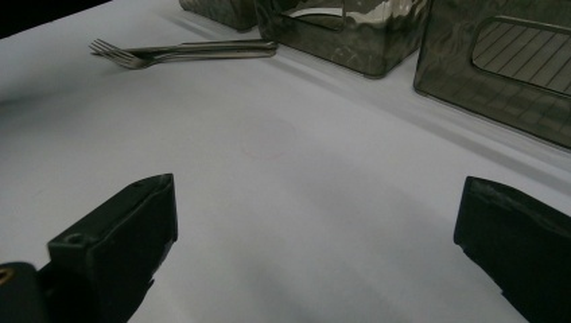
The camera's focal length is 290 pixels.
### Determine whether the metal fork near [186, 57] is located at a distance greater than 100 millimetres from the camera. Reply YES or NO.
YES

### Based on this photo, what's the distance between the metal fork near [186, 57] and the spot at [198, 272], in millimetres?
235 millimetres

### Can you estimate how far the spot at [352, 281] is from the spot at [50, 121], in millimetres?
288 millimetres

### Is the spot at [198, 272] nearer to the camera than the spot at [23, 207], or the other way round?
the spot at [198, 272]

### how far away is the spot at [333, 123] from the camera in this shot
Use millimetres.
206 millimetres

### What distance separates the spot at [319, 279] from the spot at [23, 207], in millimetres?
202 millimetres

